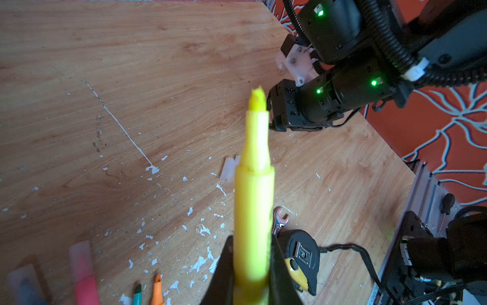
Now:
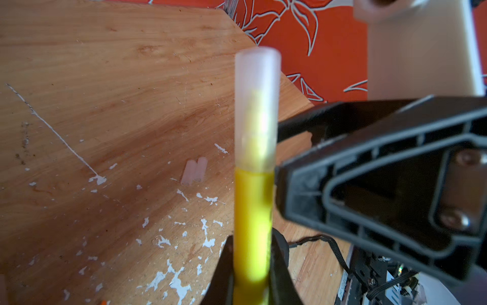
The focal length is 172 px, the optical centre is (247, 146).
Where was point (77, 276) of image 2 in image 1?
[138, 250]
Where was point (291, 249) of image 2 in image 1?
[321, 254]
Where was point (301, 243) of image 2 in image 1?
[331, 250]
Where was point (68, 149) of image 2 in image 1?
[130, 140]
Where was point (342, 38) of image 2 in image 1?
hidden
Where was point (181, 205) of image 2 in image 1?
[219, 199]
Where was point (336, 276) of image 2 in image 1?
[366, 288]
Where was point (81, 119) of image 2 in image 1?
[139, 114]
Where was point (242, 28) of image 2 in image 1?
[280, 20]
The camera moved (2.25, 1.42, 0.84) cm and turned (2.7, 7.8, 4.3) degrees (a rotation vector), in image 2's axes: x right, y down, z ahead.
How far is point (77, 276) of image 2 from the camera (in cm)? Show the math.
Same point in image 1: (138, 250)
Lens distortion: small, but non-square pixels can throw off triangulation
Depth ≈ 16.9 cm
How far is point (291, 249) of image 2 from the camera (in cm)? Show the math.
Same point in image 1: (321, 254)
Lens distortion: small, but non-square pixels can throw off triangulation
Depth ≈ 27.7 cm
